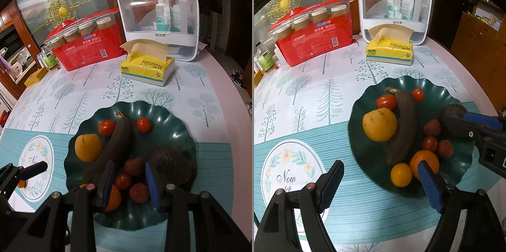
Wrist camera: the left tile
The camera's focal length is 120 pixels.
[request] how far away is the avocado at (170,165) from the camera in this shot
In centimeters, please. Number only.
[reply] 13.8
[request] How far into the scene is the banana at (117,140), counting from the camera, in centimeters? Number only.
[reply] 19.5
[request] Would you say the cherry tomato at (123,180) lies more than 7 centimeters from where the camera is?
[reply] yes
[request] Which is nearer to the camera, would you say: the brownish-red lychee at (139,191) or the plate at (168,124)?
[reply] brownish-red lychee
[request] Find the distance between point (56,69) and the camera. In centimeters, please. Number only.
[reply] 56.6
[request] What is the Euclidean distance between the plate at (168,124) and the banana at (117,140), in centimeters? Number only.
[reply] 9.7
